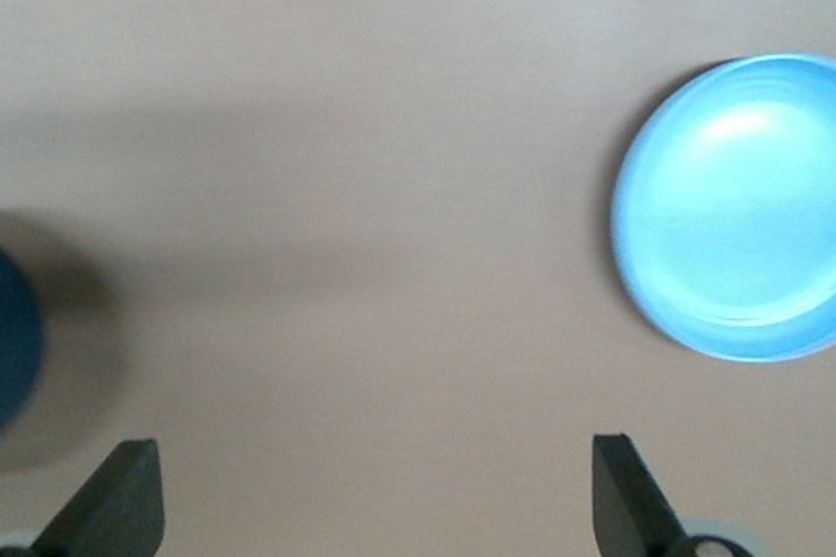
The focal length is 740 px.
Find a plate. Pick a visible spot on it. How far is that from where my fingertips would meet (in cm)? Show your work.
Where the fingertips would meet: at (377, 448), depth ≈ 16.4 cm
Plate: at (772, 201), depth ≈ 47.4 cm
Ahead = object depth - fingertip depth = 47.4 - 16.4 = 31.0 cm
Right of the fingertips ≈ 23.6 cm
Down from the fingertips ≈ -4.6 cm
Straight-line distance = √(ahead² + right² + down²) = √(31.0² + 23.6² + (-4.6)²) = 39.2 cm
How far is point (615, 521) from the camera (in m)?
0.130
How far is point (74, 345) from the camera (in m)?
0.465
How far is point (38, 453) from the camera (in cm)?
47.5
